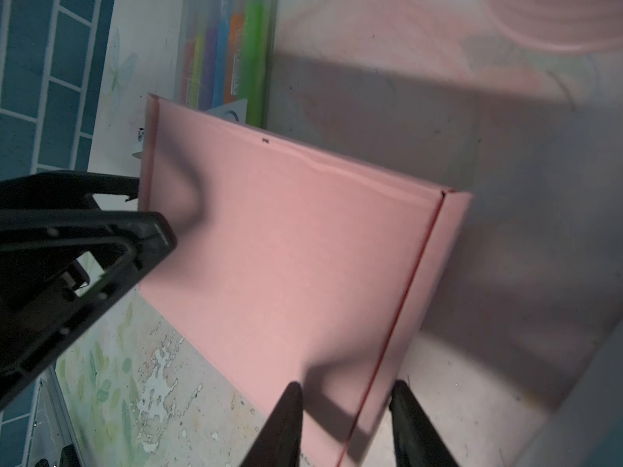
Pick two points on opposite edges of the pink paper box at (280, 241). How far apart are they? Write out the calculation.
Real span ~ 10.1 cm
Opposite edges: (235, 387), (310, 146)
Apparent span = sqrt((310 - 235)**2 + (387 - 146)**2) = 252 px
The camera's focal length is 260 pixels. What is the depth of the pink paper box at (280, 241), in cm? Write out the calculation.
Distance = focal length * real span / apparent span = 260 * 10.1 / 252 = 10.4 cm
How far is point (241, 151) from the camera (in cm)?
10.7
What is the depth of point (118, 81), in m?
0.356
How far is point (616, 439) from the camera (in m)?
0.059
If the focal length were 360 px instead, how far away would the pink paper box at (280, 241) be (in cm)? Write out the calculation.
Distance = focal length * real span / apparent span = 360 * 10.1 / 252 = 14.4 cm
